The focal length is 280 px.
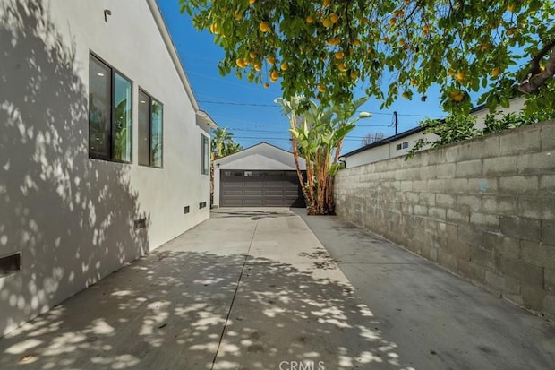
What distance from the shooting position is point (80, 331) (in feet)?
8.22

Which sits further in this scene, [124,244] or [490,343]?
[124,244]

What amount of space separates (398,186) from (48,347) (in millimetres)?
6141

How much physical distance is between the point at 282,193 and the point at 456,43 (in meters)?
13.8

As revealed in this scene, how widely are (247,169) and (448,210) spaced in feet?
45.0

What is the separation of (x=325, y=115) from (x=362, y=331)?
982 centimetres

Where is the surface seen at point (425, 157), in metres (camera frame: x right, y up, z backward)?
(2.68, 0.50, -5.06)

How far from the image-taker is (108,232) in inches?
160

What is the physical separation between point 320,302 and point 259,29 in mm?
3056

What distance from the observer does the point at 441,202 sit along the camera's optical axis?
14.8 ft

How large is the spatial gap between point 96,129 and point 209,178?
7.64m

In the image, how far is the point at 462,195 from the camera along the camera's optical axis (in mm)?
4031

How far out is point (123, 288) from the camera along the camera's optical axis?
3.54 m

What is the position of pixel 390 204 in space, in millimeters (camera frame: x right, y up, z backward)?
(2674, -466, -6598)

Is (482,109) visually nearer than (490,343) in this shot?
No

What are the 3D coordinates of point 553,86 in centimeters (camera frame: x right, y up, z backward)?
(323, 115, -328)

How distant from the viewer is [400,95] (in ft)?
14.0

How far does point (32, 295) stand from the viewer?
107 inches

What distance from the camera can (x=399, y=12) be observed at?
3582mm

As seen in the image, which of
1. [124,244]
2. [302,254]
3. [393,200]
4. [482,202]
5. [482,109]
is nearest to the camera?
[482,202]

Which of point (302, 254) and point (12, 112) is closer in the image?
point (12, 112)

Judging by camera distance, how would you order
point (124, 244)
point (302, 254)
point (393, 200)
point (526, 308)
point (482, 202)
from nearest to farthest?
1. point (526, 308)
2. point (482, 202)
3. point (124, 244)
4. point (302, 254)
5. point (393, 200)

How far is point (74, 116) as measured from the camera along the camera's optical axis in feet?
11.0
